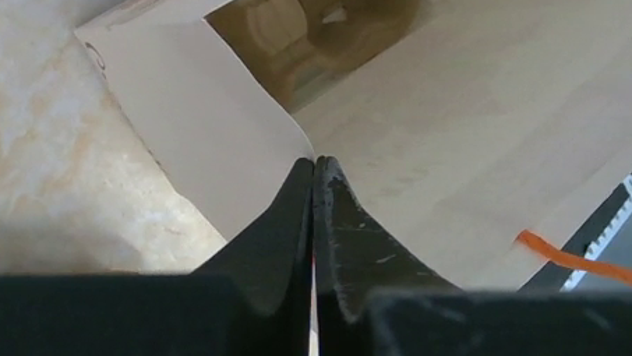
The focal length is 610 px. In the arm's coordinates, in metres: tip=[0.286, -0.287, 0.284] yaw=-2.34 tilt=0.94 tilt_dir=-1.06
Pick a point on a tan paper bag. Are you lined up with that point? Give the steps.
Tan paper bag: at (521, 101)
Spot straight below the gripper: (164, 127)
Offset right in the picture ~ 0.129 m
Offset up in the picture ~ 0.018 m
Picture right, in the arm's axes = (cos(yaw), sin(yaw)) = (cos(-2.34), sin(-2.34)) = (-0.696, -0.718)
Picture up, in the arm's axes = (-sin(yaw), cos(yaw)) = (0.718, -0.696)
Move = offset right * picture right + offset up * picture up = 0.129 * (-0.696, -0.718) + 0.018 * (0.718, -0.696) = (-0.077, -0.105) m
Target = tip + move = (0.286, -0.287) + (-0.077, -0.105) = (0.209, -0.392) m
Distance to move = sqrt((-0.077)**2 + (-0.105)**2) = 0.130 m
Lined up (within 0.02 m)? 0.130 >= 0.02, so no
